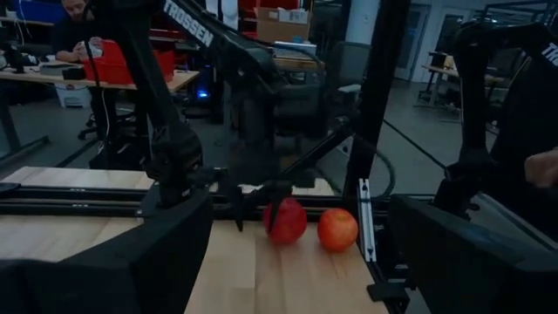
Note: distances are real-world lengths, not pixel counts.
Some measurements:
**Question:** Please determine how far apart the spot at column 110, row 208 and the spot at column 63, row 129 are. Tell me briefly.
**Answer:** Around 3.136 m, point to point.

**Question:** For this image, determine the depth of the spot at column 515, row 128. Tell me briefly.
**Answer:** Looks like 2.097 m.

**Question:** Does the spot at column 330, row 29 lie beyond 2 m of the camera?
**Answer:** Yes

